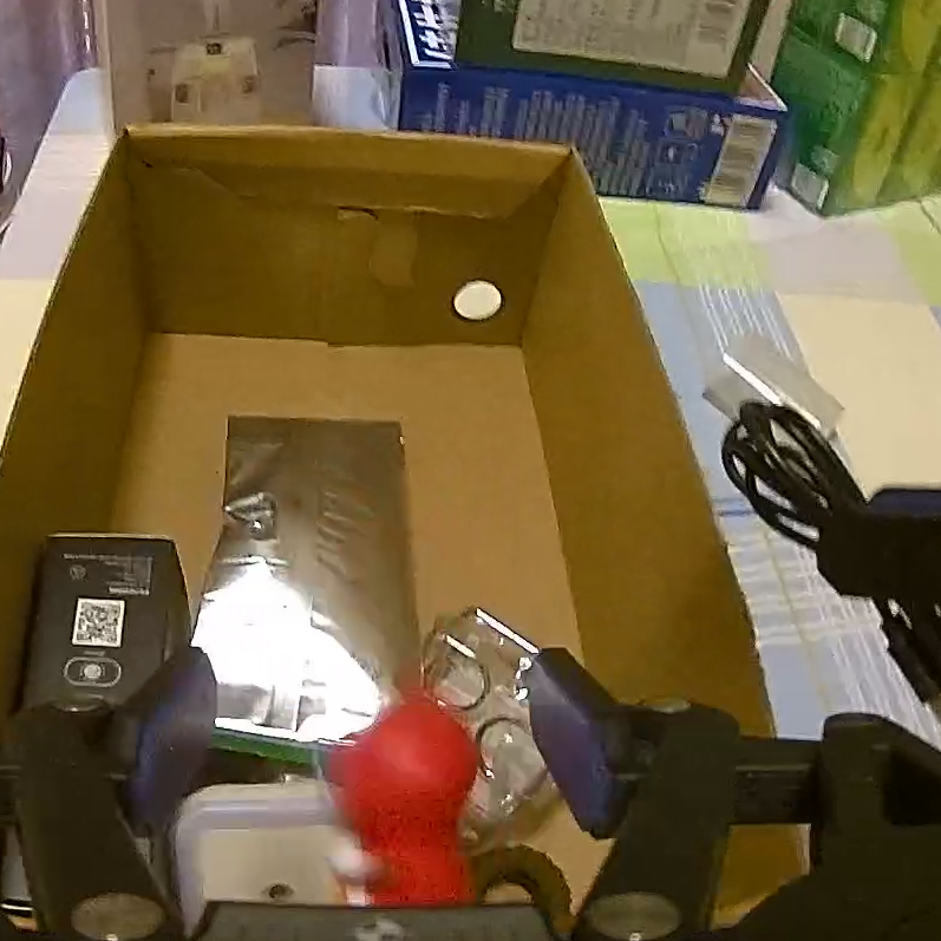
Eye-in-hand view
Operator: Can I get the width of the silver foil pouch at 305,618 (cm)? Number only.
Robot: 8
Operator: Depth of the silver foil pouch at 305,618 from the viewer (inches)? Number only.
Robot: 12
